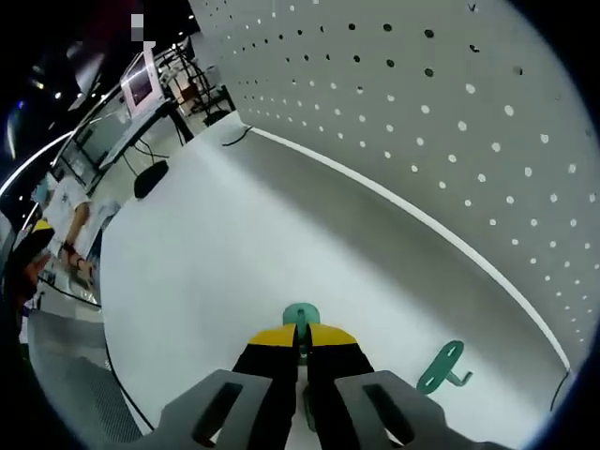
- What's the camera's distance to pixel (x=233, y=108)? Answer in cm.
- Pixel (x=233, y=108) sits 212.1 cm from the camera.
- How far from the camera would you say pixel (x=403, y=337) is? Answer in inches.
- From where the picture was taken, pixel (x=403, y=337) is about 4.6 in away.
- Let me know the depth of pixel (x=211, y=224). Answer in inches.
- The estimated depth of pixel (x=211, y=224) from the camera is 8.5 in.
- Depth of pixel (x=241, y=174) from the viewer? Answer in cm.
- Looking through the camera, pixel (x=241, y=174) is about 25.1 cm away.
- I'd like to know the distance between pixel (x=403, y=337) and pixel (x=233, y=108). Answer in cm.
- distance from pixel (x=403, y=337) to pixel (x=233, y=108) is roughly 280.6 cm
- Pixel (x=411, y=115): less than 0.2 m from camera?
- Yes
